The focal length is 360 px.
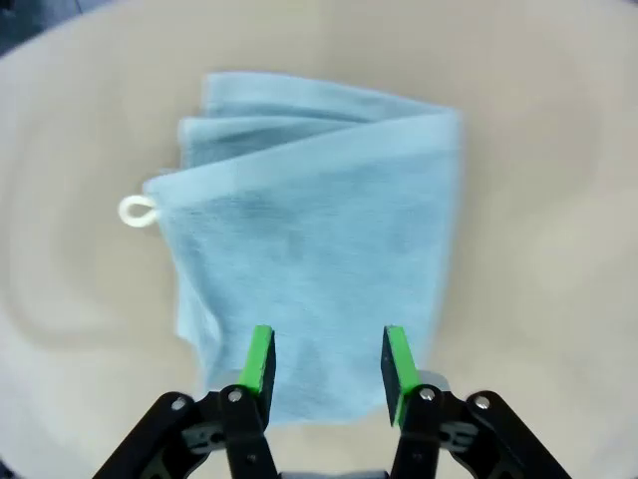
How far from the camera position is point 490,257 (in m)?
0.23

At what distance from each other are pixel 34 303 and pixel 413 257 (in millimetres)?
335

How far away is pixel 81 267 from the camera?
0.25 m

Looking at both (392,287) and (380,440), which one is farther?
(380,440)

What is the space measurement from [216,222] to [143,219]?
0.231 ft

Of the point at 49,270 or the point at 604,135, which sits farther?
the point at 49,270

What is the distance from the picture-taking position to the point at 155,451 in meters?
0.08

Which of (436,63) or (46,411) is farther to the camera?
(46,411)

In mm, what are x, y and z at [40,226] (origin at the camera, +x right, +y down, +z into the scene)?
(-236, -18, 239)

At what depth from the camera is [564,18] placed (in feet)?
0.56

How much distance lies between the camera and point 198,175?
18.7 cm

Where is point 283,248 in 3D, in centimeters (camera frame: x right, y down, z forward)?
(-2.1, 0.1, 20.7)

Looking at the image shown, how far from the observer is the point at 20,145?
219 millimetres

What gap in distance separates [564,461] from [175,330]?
1.408 ft

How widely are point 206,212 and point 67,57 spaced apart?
0.588ft

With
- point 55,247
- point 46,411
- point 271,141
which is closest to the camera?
point 271,141

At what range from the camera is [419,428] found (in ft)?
0.28

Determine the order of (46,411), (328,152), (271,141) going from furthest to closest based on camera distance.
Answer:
(46,411) > (271,141) > (328,152)

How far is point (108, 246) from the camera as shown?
240 mm

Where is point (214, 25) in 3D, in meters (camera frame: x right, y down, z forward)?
(-0.067, -0.140, 0.192)

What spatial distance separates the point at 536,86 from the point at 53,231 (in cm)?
37.5

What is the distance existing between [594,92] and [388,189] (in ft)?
0.57

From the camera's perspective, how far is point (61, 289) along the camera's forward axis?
0.839 feet
